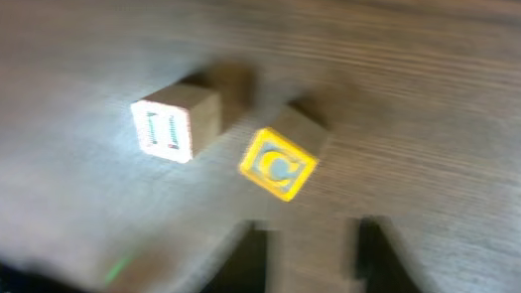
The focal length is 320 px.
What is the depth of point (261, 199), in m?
0.205
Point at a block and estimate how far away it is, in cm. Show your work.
Location: (178, 113)
Edges: (138, 133), (221, 113)
Apparent span = √((221 − 138)² + (133 − 113)²) = 85 px
Physical span ≈ 4.5 cm
Depth = focal length × physical span / apparent span = 320 × 4.5 / 85 = 16.9 cm
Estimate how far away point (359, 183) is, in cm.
17.6
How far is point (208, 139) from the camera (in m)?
0.182
